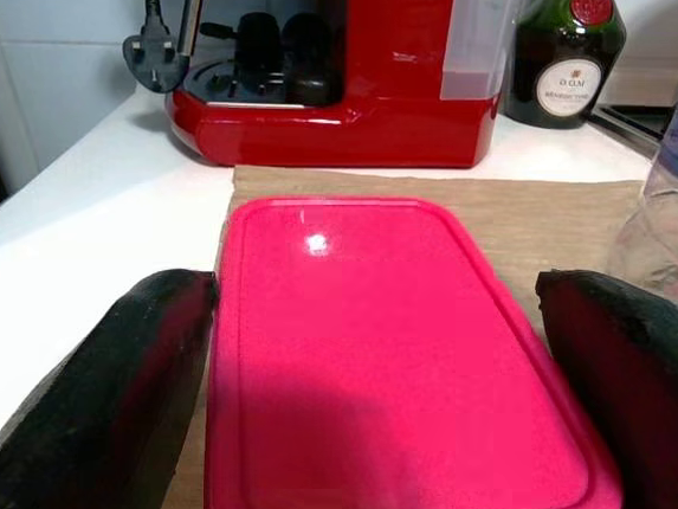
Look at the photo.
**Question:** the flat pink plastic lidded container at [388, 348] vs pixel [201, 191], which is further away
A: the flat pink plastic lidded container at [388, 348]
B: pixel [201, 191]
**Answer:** B

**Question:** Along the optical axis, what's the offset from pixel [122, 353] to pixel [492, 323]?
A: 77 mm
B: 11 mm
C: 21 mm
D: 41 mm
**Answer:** D

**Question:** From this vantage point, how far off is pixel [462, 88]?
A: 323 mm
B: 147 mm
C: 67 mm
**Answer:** A

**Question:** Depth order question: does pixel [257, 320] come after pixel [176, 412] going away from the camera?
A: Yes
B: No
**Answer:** A

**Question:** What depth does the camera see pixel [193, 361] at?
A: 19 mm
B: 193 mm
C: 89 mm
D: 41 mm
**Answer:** C

